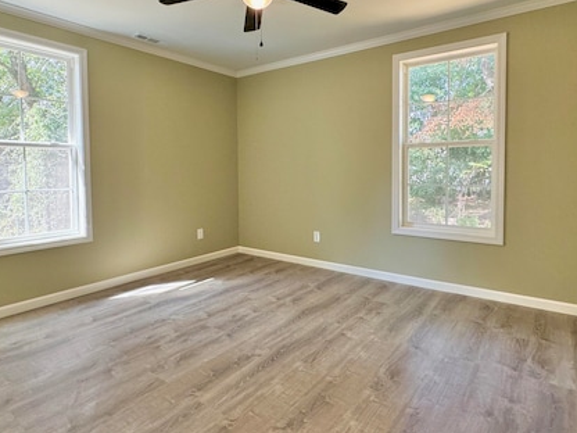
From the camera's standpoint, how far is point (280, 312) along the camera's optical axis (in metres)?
3.13

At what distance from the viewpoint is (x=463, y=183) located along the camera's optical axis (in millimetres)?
3490

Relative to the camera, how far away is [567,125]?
2911mm

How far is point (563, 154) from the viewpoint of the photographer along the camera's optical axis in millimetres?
2952

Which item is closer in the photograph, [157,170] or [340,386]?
[340,386]

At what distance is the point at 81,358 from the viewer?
241 cm

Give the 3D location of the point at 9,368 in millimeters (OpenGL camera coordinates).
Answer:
(-1731, -924, -2292)

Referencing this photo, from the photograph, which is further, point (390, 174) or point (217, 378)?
point (390, 174)

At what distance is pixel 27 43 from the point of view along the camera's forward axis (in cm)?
296

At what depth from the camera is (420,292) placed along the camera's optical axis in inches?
143

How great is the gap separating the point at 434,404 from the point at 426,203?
2.17 meters

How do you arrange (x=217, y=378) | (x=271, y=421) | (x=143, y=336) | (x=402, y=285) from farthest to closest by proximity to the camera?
(x=402, y=285)
(x=143, y=336)
(x=217, y=378)
(x=271, y=421)

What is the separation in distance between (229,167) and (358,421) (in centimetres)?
373

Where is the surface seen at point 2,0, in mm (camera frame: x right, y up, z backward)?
(-2302, 1737, -2692)

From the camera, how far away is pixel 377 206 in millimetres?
3958

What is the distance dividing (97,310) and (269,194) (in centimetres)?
243

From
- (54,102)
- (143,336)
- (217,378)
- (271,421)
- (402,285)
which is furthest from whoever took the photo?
(402,285)

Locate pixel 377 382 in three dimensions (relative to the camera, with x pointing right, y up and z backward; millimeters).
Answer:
(503, -925, -2173)

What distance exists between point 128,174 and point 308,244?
2.25 meters

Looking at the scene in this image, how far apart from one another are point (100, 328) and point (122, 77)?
2475 millimetres

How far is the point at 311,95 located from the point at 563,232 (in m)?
2.82

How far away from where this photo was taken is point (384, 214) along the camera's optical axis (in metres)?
3.92

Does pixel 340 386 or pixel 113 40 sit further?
pixel 113 40
